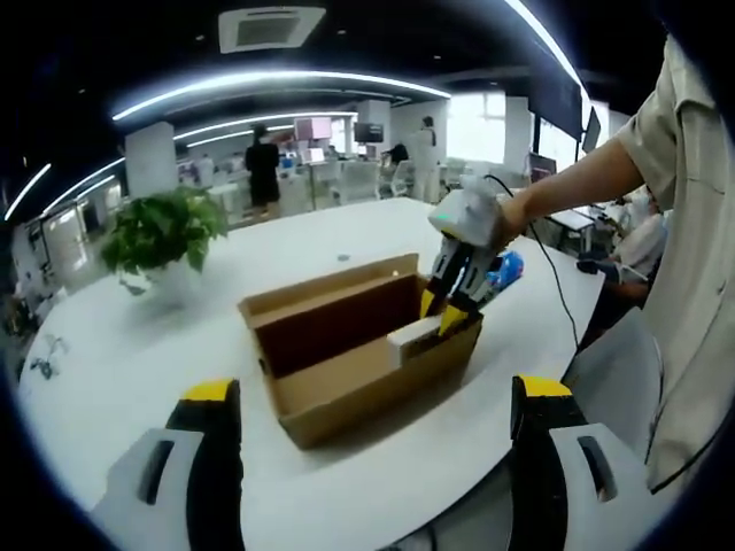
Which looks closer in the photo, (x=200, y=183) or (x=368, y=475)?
(x=368, y=475)

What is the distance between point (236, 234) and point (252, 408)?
85.2 centimetres

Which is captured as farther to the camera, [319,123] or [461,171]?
[461,171]

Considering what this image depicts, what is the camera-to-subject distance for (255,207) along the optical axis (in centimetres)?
249.9

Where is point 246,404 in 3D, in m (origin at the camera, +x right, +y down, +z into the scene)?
(-0.188, 0.189, 0.276)

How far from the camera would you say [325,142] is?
331.4 cm

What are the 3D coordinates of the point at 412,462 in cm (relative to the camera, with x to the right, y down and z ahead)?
(4.2, 21.9, 21.7)

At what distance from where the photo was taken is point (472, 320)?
12.34 inches

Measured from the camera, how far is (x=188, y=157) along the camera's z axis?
394.5cm

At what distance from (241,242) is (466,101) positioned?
5.812 metres

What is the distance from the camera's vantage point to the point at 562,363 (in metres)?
0.315

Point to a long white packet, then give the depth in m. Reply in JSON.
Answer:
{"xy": [414, 336], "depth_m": 0.293}

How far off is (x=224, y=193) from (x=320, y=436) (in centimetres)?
330.3

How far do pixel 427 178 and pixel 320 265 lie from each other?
3.905m

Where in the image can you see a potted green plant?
(161,235)

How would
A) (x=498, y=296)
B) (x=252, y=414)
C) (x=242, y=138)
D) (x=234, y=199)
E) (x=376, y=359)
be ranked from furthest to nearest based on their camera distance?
(x=242, y=138), (x=234, y=199), (x=498, y=296), (x=376, y=359), (x=252, y=414)

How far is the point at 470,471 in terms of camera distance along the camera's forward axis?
19.5 centimetres

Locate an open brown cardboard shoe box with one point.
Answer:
(345, 385)

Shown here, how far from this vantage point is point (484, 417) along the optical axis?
260 millimetres

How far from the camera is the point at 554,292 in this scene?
50.9 cm
